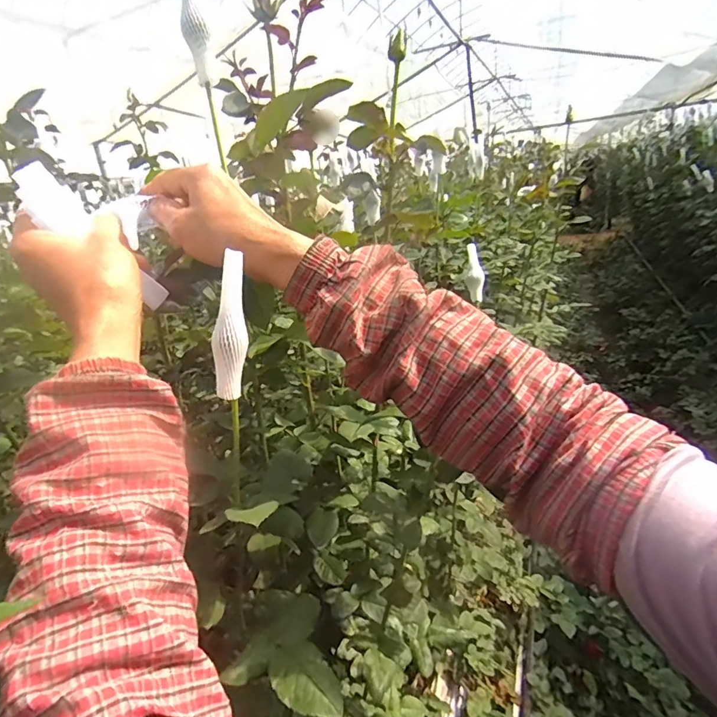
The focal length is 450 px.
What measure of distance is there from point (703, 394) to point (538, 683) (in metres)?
1.636

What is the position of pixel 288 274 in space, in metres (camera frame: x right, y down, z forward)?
(-0.052, -0.062, 0.337)

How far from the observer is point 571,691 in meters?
1.157

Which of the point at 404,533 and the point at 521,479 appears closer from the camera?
the point at 521,479

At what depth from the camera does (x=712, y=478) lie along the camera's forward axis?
0.251 metres

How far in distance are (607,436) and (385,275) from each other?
0.182 metres

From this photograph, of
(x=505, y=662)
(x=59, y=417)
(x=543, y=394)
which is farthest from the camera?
(x=505, y=662)

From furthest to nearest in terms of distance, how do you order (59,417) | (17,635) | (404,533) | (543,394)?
(404,533)
(543,394)
(59,417)
(17,635)

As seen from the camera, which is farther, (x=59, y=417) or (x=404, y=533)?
(x=404, y=533)

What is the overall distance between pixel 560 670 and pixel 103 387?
1.372 meters

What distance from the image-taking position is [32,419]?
0.253 meters

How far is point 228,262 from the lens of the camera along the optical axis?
0.303 meters

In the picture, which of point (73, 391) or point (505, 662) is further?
point (505, 662)

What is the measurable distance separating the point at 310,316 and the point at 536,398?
16.8 cm

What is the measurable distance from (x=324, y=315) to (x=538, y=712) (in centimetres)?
114.5

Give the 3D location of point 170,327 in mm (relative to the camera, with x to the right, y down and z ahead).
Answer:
(-178, -29, 424)

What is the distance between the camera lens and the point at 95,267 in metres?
0.317

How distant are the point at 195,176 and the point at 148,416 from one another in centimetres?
18.8

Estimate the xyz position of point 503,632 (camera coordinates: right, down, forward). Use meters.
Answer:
(0.390, 0.734, 1.226)

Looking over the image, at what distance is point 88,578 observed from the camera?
0.218 metres

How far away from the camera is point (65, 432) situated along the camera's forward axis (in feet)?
0.820

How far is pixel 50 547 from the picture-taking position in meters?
0.222

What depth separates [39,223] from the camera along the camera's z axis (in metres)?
0.320
